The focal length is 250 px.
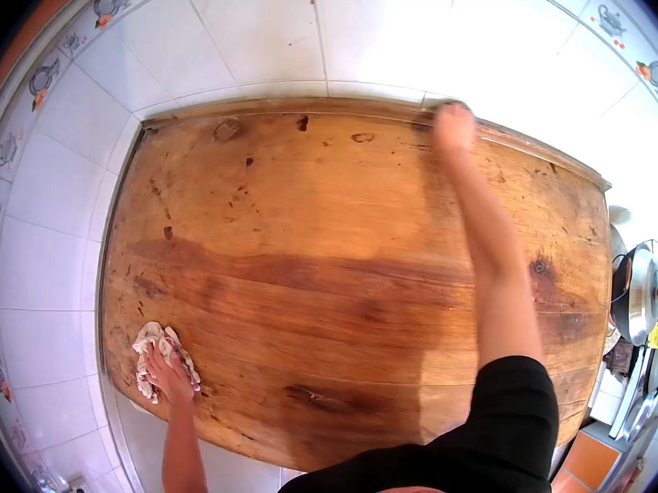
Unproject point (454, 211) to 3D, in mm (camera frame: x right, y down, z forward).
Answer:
(240, -68, 438)

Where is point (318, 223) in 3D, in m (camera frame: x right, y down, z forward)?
(-0.019, -0.042, 0.457)

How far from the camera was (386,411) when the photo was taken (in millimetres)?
386

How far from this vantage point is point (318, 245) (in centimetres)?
45.1

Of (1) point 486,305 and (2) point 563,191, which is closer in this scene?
(1) point 486,305

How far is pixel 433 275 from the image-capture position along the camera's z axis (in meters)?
0.425

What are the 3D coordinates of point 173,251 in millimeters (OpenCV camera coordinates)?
(-341, 10, 477)

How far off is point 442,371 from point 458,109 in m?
0.497

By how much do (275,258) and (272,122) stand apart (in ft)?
1.002

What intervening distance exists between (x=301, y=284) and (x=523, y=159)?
582mm

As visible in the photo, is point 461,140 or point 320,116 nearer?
point 461,140

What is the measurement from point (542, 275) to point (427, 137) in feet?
1.287

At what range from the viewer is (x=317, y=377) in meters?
0.407

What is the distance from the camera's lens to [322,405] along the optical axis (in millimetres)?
398

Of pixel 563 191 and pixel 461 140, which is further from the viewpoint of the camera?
pixel 563 191

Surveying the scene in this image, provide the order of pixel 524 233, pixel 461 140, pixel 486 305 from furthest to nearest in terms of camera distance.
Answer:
pixel 524 233
pixel 461 140
pixel 486 305

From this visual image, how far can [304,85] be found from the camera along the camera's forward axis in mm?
451

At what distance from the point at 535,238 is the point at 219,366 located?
71.5cm

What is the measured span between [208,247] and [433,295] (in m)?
0.442

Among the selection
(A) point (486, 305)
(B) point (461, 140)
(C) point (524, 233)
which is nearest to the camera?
(A) point (486, 305)

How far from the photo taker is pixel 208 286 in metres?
0.458

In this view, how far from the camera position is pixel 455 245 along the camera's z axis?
1.411ft

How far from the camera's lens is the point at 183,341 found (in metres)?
0.446
